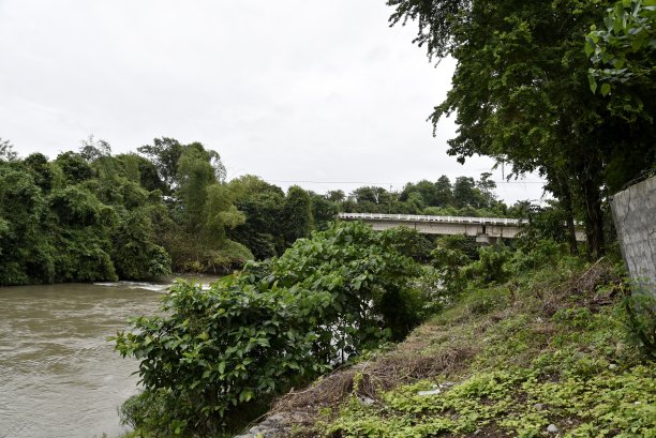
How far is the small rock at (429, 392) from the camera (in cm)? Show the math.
Endpoints: (417, 394), (441, 390)
True span ≈ 18.7 cm
Span in pixels = √((441 - 417)² + (394 - 390)²) = 24 px
Focal length ≈ 460 px
Depth = focal length × true span / span in pixels = 460 × 18.7 / 24 = 358.4 cm
